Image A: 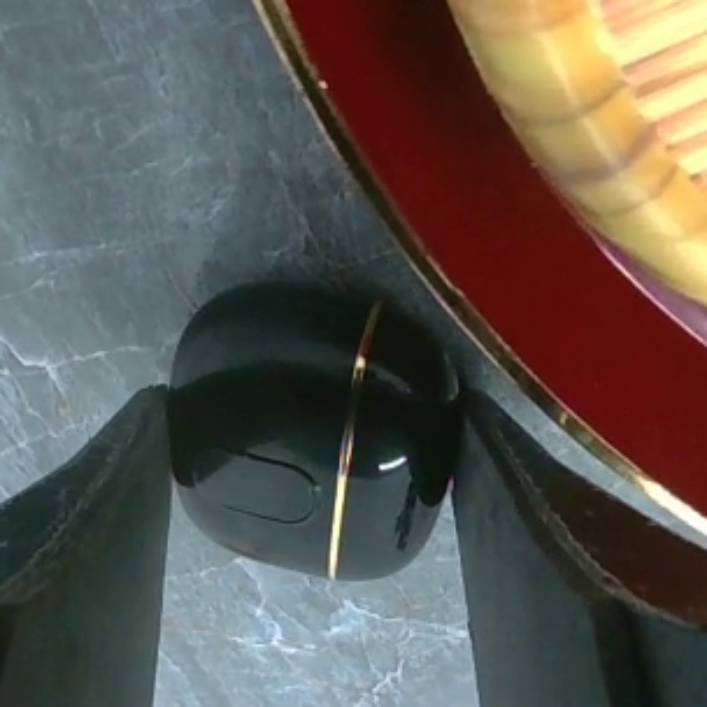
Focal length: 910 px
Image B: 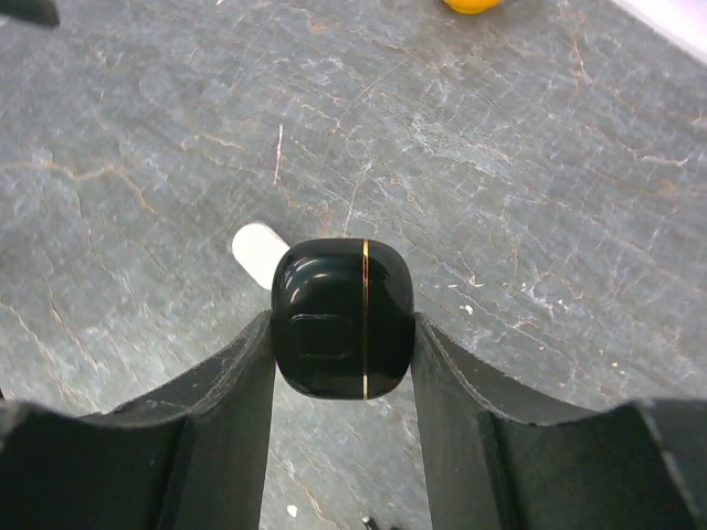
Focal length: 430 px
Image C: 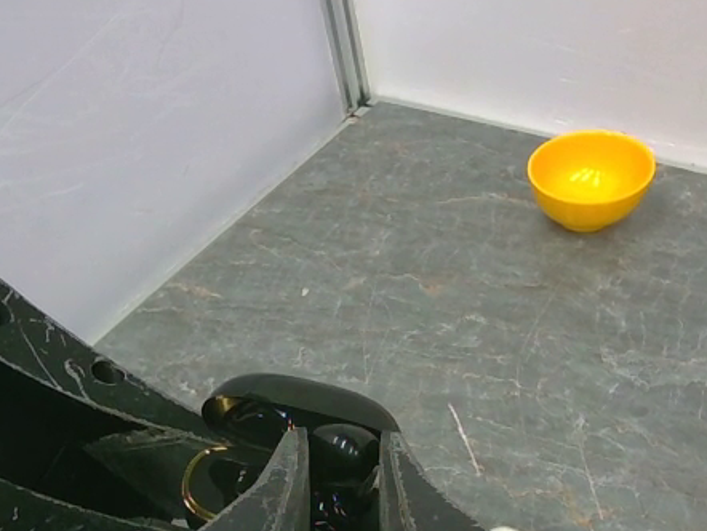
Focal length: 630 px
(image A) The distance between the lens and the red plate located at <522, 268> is 11.1 centimetres.
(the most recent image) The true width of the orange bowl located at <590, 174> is 11.3 centimetres.
